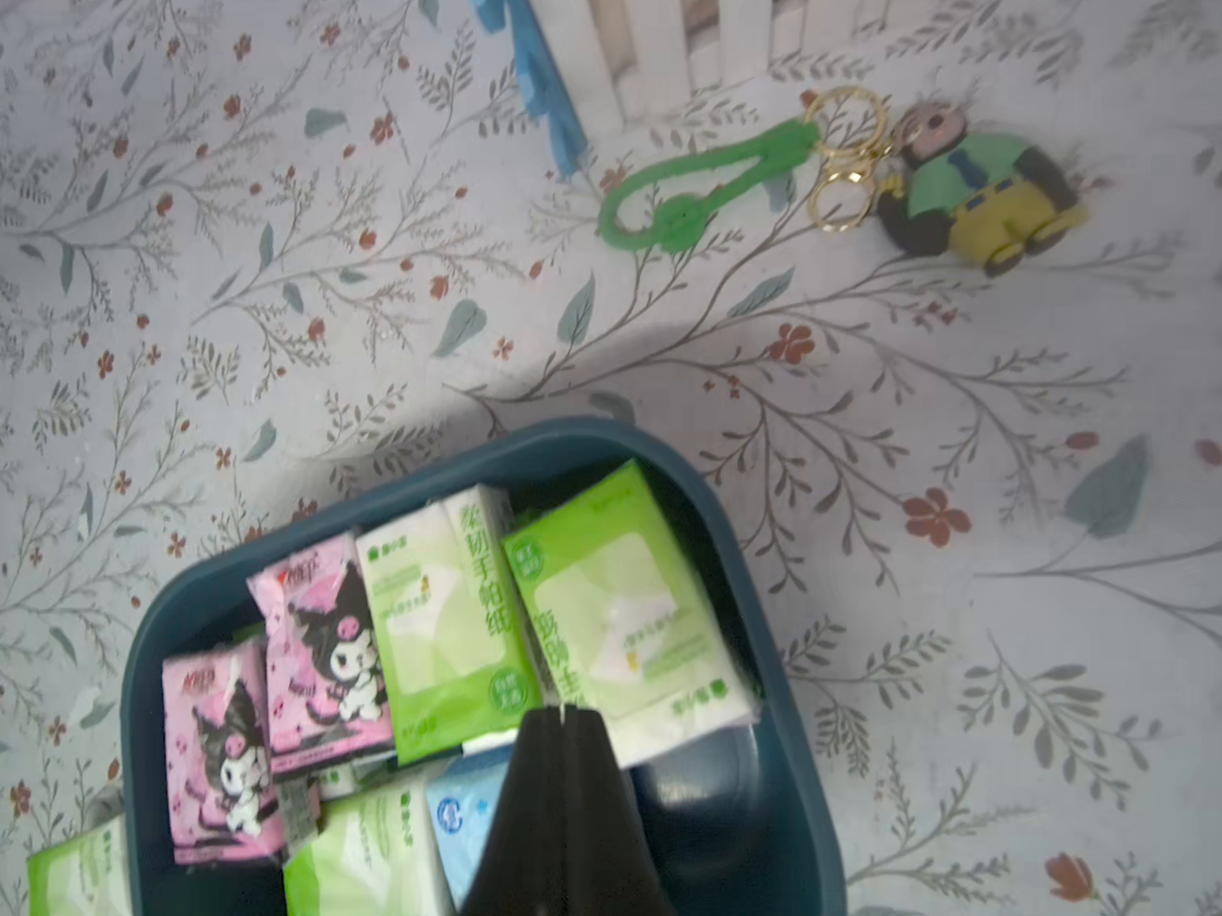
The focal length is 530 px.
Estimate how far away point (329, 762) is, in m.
0.183
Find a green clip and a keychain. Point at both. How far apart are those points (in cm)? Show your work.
Green clip: pixel (782, 148), depth: about 21.4 cm
Keychain: pixel (982, 198), depth: about 17.6 cm
Gap in the image plane: about 6.2 cm
Depth gap = 21.4 - 17.6 = 3.8 cm
Distance = sqrt(gap in the image plane^2 + depth gap^2) = sqrt(6.2^2 + 3.8^2) = 7.3 cm
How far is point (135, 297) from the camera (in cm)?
35.0
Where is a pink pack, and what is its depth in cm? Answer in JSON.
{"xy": [327, 696], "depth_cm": 18.3}
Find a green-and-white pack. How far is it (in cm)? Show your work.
Pixel: (618, 603)
Edges: (546, 659), (703, 586)
Size in the image = sqrt((703 - 546)^2 + (659 - 586)^2) = 173 px
Real size: about 5.2 cm
Depth = focal length * real size / size in the image = 530 * 5.2 / 173 = 15.9 cm
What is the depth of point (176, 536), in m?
0.307
